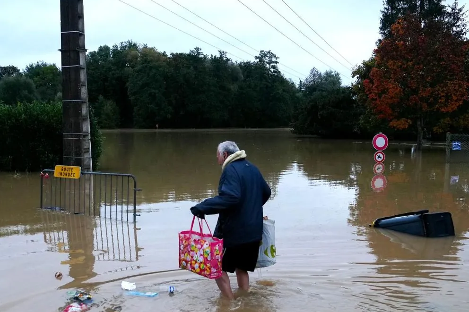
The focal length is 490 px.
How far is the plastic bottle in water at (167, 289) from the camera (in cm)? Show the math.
Edge pixels: (158, 289), (177, 289)
True span: about 21.9 cm
Apparent span = 177 - 158 = 19 px
Distance = focal length * true span / apparent span = 490 * 21.9 / 19 = 564.8 cm
